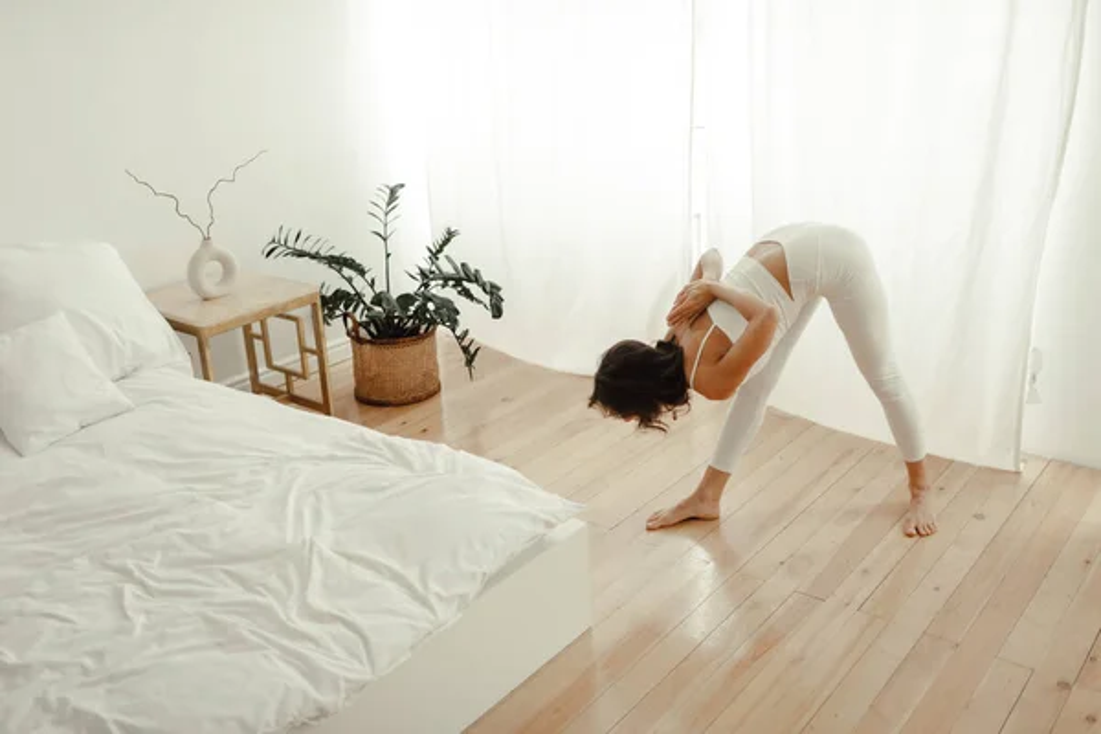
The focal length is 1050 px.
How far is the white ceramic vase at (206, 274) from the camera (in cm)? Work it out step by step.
Endpoints: (226, 250), (195, 293)
Physical size ≈ 18.0 cm
Size in pixels = √((226 - 195)² + (293 - 250)²) = 53 px
Depth = focal length · physical size / size in pixels = 1050 · 18.0 / 53 = 356.6 cm
